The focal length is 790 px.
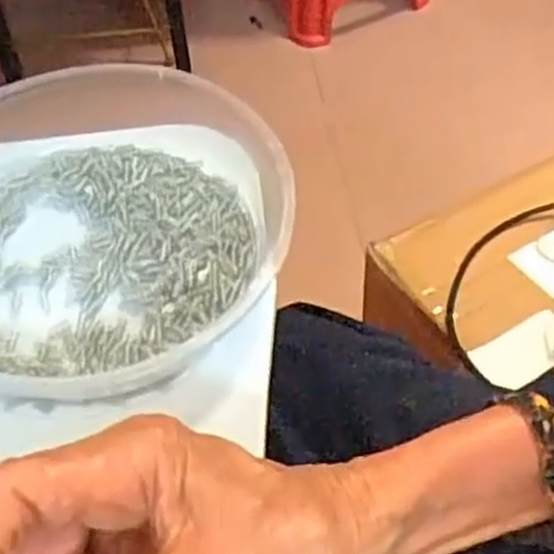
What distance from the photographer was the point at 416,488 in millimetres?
265

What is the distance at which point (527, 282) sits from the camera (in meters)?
0.686

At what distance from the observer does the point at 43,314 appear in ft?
1.181

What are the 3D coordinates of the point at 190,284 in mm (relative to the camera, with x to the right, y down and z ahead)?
(-39, 3, 359)

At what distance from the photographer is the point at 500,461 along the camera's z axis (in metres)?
0.281

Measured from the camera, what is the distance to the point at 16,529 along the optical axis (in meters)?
0.228

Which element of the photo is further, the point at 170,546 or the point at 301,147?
the point at 301,147

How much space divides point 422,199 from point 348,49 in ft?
1.563

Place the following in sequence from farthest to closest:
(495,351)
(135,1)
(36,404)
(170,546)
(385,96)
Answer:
1. (385,96)
2. (135,1)
3. (495,351)
4. (36,404)
5. (170,546)

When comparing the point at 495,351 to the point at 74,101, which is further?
the point at 495,351

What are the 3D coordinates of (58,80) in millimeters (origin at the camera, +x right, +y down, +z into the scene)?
(-110, -99, 387)

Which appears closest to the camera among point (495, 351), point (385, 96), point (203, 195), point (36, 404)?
point (36, 404)

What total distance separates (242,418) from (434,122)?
1.726m

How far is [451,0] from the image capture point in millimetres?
1825

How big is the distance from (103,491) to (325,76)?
167.4 centimetres

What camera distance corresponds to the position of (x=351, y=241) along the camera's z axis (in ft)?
6.967

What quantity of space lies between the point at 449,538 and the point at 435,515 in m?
0.012

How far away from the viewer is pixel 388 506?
0.258 meters

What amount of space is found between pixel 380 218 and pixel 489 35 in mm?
537

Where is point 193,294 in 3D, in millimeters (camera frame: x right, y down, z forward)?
(-37, 7, 354)

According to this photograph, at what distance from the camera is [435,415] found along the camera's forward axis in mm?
490

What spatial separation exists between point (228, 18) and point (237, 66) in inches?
5.12

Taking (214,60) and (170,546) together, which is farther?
(214,60)
